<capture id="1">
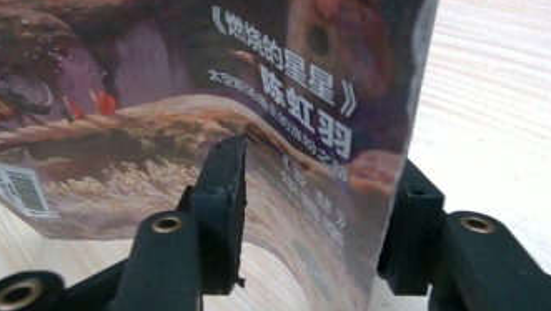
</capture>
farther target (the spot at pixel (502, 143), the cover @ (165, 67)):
spot at pixel (502, 143)
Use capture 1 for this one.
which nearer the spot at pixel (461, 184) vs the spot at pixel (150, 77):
spot at pixel (150, 77)
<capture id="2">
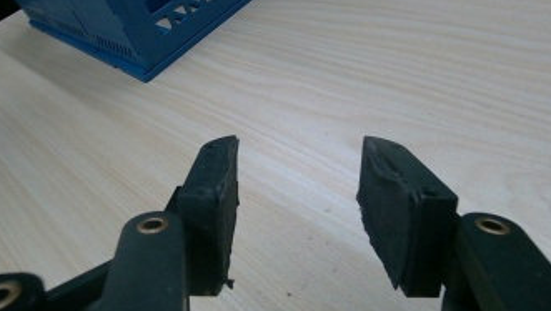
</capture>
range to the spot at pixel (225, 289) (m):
0.165
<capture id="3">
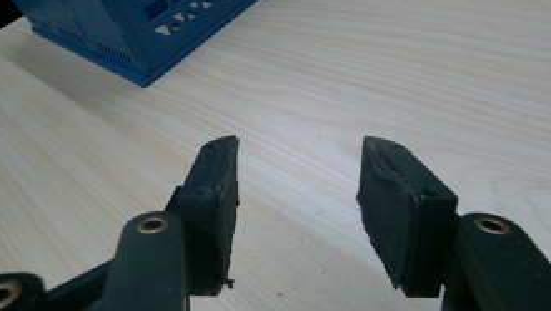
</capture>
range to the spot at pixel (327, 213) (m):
0.183
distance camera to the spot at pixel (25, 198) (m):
0.235
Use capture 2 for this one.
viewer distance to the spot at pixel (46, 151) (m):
0.254
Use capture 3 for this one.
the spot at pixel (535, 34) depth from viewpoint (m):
0.235
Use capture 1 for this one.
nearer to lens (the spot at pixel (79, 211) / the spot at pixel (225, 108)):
spot at pixel (225, 108)
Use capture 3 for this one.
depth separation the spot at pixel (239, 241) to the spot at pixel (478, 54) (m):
0.051
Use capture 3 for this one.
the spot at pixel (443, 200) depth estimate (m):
0.069
